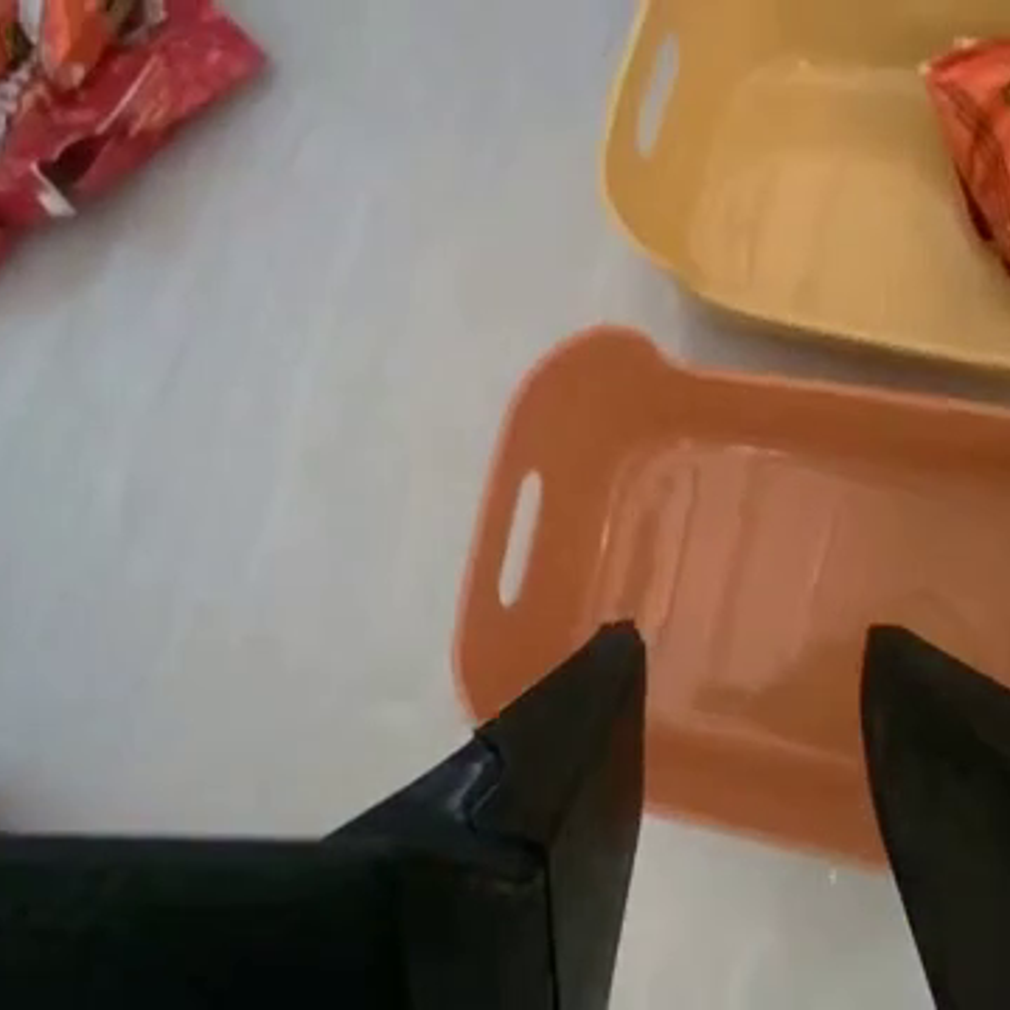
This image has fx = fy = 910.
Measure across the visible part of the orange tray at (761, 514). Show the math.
Real size ≈ 10.4 cm
Edges: (819, 848), (883, 392)
Apparent size = √((883 - 819)² + (848 - 392)²) = 460 px
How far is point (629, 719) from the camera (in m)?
0.090
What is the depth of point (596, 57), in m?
0.292
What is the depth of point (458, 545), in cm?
27.1
